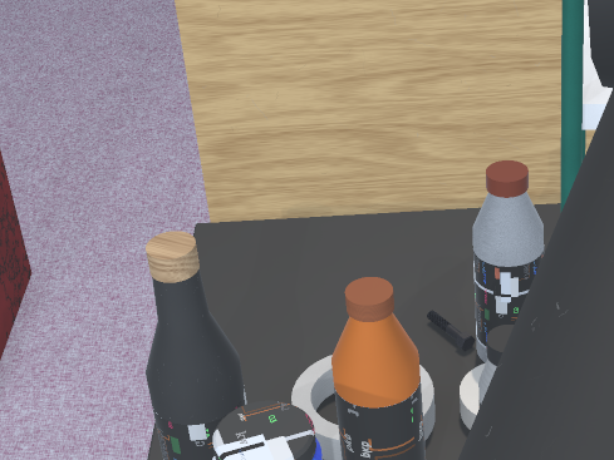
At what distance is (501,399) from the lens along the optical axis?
0.969ft

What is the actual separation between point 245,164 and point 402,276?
0.274 metres

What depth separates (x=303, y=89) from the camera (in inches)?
52.45

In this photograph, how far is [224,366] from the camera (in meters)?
0.857

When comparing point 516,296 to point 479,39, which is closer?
point 516,296

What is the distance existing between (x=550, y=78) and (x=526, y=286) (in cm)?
35.7

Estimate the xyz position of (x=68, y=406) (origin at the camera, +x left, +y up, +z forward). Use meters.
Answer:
(0.412, -0.306, 2.389)

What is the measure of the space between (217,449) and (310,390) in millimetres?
232

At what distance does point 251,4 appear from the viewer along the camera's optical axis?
128.5cm

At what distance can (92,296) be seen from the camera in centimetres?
265.8

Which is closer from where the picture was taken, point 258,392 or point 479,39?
point 258,392

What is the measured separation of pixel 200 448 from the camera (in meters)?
0.874

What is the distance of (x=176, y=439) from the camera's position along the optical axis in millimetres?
875

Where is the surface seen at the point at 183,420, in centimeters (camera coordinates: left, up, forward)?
(7.7, -11.9, 86.3)

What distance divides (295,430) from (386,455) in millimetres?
116

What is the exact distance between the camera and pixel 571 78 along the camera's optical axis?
774mm

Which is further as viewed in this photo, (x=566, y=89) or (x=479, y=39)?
(x=479, y=39)
